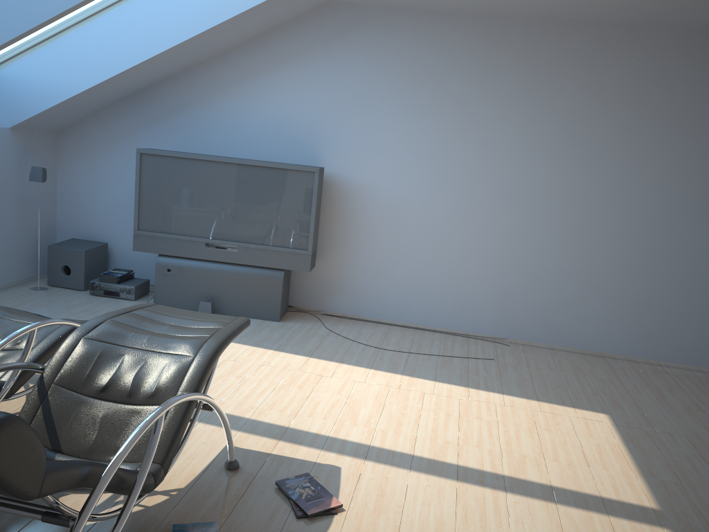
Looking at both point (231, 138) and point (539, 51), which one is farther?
point (231, 138)

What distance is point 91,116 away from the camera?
6.19m

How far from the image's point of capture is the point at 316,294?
609cm

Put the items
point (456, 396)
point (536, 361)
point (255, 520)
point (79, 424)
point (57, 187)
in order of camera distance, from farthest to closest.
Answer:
point (57, 187) > point (536, 361) > point (456, 396) > point (255, 520) > point (79, 424)

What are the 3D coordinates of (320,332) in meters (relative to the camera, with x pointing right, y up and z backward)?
(-0.31, -0.60, -5.53)

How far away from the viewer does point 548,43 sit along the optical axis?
5.32 m

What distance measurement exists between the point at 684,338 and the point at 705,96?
2110 mm

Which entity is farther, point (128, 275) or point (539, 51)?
point (128, 275)

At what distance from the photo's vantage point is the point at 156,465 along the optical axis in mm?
2395

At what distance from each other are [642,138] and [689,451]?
2717 millimetres

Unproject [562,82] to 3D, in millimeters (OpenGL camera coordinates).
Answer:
(1814, 1597, -5355)

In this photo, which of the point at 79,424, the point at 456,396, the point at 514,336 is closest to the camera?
the point at 79,424

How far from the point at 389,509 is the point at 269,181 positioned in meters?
3.37

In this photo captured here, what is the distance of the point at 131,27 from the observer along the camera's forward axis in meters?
5.26

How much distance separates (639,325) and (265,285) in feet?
11.3

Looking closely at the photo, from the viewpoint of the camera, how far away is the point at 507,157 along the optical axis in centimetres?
554

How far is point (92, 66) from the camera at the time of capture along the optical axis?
17.6 feet

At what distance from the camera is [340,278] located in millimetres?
6017

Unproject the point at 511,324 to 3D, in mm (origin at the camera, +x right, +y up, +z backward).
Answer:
(1479, -552, -5793)

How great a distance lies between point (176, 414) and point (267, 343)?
100 inches

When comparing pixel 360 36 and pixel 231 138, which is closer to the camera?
pixel 360 36

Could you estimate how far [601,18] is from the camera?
5.19 metres

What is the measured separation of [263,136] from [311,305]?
5.62 ft
